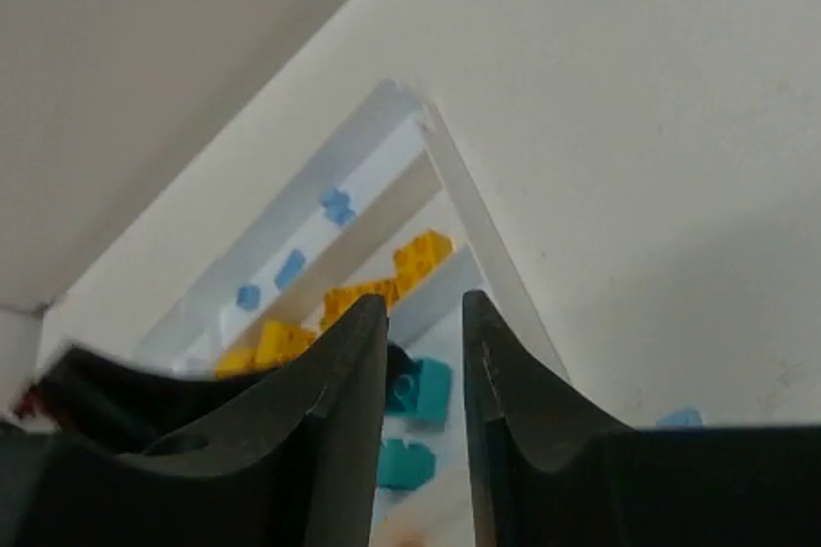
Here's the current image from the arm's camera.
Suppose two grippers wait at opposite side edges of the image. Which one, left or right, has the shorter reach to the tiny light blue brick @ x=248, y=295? Left
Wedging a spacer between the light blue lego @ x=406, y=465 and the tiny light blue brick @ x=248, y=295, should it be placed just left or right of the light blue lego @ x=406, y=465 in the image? Left
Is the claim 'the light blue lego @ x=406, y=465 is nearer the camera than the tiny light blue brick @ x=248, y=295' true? Yes
